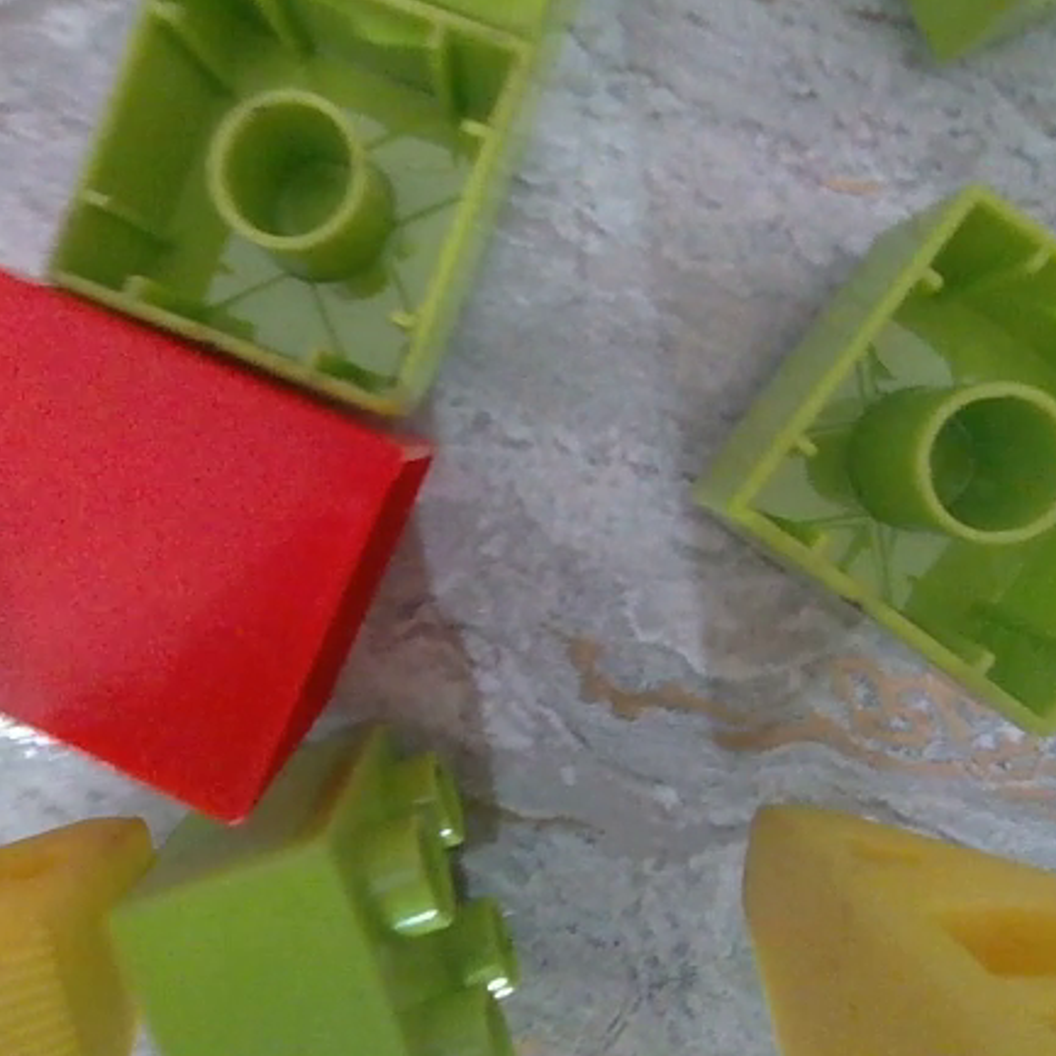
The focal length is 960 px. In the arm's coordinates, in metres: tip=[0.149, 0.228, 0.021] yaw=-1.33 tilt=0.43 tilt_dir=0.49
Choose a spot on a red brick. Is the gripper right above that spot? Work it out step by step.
Red brick: pixel (110, 523)
Going straight down, the gripper lands at: (453, 859)
Error right in the picture ≈ -0.022 m
Error up in the picture ≈ 0.034 m
Picture right, in the arm's axes = (cos(yaw), sin(yaw)) = (cos(-1.33), sin(-1.33)) = (0.238, -0.971)
Picture up, in the arm's axes = (-sin(yaw), cos(yaw)) = (0.971, 0.238)
Move = error right * picture right + error up * picture up = -0.022 * (0.238, -0.971) + 0.034 * (0.971, 0.238) = (0.028, 0.029) m
Goal = tip + move = (0.149, 0.228) + (0.028, 0.029) = (0.177, 0.257) m
Distance to move = sqrt(0.028^2 + 0.029^2) = 0.040 m
Lined up (within 0.02 m)? 0.040 >= 0.02, so no
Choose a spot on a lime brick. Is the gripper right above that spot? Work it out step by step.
Lime brick: pixel (306, 949)
Going straight down, the gripper lands at: (453, 859)
Error right in the picture ≈ -0.009 m
Error up in the picture ≈ 0.003 m
Picture right, in the arm's axes = (cos(yaw), sin(yaw)) = (cos(-1.33), sin(-1.33)) = (0.238, -0.971)
Picture up, in the arm's axes = (-sin(yaw), cos(yaw)) = (0.971, 0.238)
Move = error right * picture right + error up * picture up = -0.009 * (0.238, -0.971) + 0.003 * (0.971, 0.238) = (0.001, 0.009) m
Goal = tip + move = (0.149, 0.228) + (0.001, 0.009) = (0.150, 0.237) m
Distance to move = sqrt(0.001^2 + 0.009^2) = 0.009 m
Lined up (within 0.02 m)? 0.009 < 0.02, so yes
